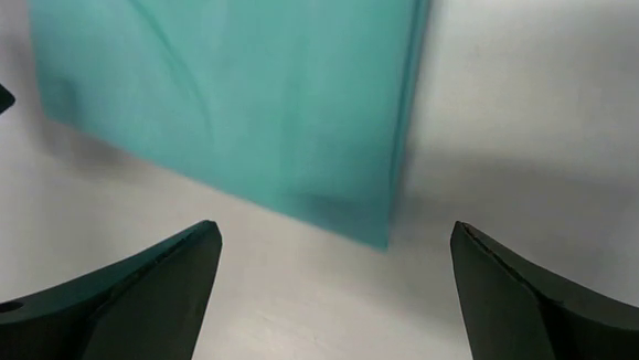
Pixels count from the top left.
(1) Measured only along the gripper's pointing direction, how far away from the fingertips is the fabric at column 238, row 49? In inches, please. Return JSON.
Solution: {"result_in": 3.8}
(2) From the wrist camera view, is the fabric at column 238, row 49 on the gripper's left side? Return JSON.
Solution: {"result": true}
